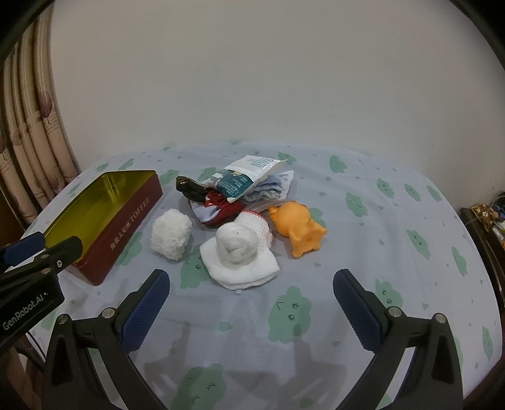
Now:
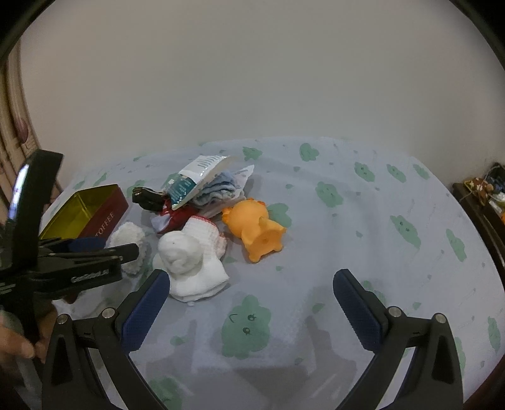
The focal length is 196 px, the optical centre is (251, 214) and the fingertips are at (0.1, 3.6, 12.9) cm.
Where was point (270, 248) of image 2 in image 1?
[310, 247]
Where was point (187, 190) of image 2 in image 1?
[244, 186]
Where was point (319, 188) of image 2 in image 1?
[348, 198]
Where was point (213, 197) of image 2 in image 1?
[262, 196]
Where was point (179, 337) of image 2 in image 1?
[227, 323]
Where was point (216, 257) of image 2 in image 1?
[269, 250]
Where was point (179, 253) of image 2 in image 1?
[241, 242]
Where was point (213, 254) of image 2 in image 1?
[266, 247]
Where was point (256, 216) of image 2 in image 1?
[304, 217]
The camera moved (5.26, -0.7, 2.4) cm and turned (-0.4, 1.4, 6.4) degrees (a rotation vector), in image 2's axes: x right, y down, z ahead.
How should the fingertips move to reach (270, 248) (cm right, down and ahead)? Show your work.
Match in image 1: (310, 247)
Lens distortion: too large to triangulate
Depth by eye ≈ 21.6 cm
Right of the camera ≈ 2.1 cm
Down from the camera ≈ 3.9 cm
Offset = (right, down, depth) - fingertips = (2.1, 3.9, 21.6) - (0.1, 3.6, 12.9) = (2.0, 0.3, 8.7) cm
Between the fingers? no
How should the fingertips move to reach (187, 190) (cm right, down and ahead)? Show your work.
Match in image 1: (244, 186)
Lens distortion: small
Without the rotation = (244, 186) rotated by (0.4, -1.4, -6.4) degrees = (236, 186)
Disparity in x = 236 - 187 = 49 px
Pixels from centre = 236 - 251 = -15 px
Depth = (focal length · move right - pixels from centre · move ahead) / disparity = (196 · 5.26 - (-15) · 2.4) / 49 = (1030.96 - (-36)) / 49 = 1066.96 / 49 = 21.8 cm
Right of the camera ≈ -7.4 cm
Down from the camera ≈ -2.7 cm
Offset = (right, down, depth) - fingertips = (-7.4, -2.7, 21.8) - (0.1, 3.6, 12.9) = (-7.5, -6.3, 8.9) cm
Between the fingers? no
